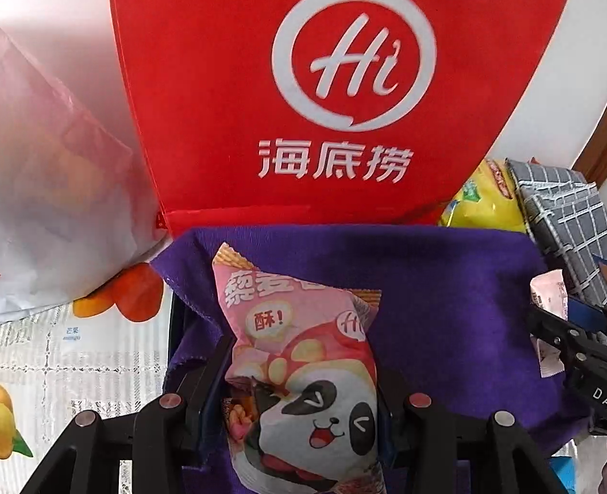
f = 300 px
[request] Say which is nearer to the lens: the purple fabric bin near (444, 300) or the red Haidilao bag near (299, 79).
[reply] red Haidilao bag
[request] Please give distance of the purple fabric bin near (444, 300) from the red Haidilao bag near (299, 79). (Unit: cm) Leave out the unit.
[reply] 19.4
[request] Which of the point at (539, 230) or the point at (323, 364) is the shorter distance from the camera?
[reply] point at (323, 364)
